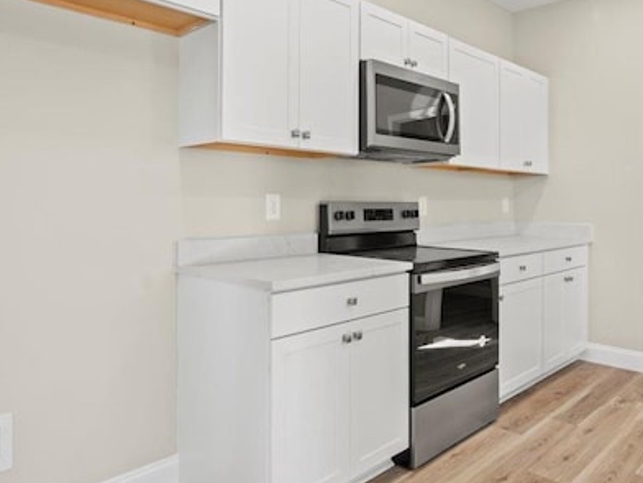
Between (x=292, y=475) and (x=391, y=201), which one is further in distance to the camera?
(x=391, y=201)

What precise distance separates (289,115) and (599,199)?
2.71m

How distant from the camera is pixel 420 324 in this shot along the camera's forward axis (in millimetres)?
2360

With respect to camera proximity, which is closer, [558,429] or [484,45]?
[558,429]

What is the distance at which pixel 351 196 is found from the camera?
2.95m

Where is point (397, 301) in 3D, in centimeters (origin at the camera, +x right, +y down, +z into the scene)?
(33, 25, 227)

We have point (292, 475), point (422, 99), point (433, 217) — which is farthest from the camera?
point (433, 217)

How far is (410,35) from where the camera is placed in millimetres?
2785

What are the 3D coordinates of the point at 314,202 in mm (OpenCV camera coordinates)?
(-31, -203, 2760)

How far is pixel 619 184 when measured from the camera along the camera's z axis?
12.2ft

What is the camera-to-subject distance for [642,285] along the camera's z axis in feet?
12.0

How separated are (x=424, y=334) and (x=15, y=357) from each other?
5.08ft

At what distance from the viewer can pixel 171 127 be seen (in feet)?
7.35

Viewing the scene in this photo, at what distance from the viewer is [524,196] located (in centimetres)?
424

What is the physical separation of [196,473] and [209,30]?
1.73 metres

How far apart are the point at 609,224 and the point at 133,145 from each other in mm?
3293

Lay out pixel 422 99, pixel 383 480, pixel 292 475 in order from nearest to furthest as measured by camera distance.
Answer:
pixel 292 475
pixel 383 480
pixel 422 99

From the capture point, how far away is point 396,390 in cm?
228

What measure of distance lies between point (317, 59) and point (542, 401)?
7.68ft

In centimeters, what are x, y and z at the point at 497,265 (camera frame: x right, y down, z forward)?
(95, 12, 283)

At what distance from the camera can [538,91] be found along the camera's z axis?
390cm

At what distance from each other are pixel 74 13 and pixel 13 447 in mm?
1515
